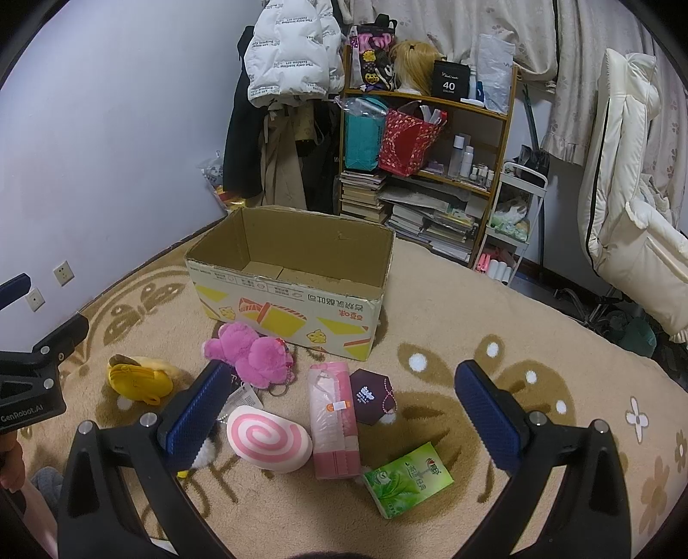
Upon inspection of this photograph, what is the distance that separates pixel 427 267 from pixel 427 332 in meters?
0.167

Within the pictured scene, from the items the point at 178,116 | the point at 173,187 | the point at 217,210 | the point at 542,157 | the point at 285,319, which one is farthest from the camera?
the point at 217,210

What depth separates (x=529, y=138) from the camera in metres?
0.840

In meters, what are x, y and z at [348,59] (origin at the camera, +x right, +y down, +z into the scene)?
(0.023, -0.907, 0.782)

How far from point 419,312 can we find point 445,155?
37.75 inches

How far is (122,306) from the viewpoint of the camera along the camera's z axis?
37.1 cm

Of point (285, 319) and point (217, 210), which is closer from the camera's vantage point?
point (285, 319)

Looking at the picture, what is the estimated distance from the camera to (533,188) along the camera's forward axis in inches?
29.08

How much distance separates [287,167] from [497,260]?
105.7 cm

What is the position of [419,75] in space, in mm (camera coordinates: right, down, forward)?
(302, -824, 770)

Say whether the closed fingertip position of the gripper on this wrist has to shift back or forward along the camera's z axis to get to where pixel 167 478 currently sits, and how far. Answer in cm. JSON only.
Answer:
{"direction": "back", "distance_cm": 8.9}

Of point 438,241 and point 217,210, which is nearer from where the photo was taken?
point 438,241

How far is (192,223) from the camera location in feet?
3.970

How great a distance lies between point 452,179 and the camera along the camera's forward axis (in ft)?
3.097

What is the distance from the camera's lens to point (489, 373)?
0.304 metres

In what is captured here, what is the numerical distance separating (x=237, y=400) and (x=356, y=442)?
12.9cm

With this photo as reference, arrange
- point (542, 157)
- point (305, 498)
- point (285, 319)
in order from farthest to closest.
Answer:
point (542, 157), point (285, 319), point (305, 498)

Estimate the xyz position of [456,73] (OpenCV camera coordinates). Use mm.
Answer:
(425, -790, 685)

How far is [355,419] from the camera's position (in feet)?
0.836

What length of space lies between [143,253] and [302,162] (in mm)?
903

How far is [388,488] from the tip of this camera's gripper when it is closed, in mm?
162

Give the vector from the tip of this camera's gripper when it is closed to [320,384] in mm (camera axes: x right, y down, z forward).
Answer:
(-25, 72, 147)

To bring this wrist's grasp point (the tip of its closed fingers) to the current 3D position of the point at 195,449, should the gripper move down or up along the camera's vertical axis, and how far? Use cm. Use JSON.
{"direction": "down", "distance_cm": 1.8}

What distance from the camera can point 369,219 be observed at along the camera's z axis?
1.208m

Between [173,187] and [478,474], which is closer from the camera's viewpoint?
[478,474]

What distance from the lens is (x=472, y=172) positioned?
0.956m

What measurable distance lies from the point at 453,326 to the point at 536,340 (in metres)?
0.160
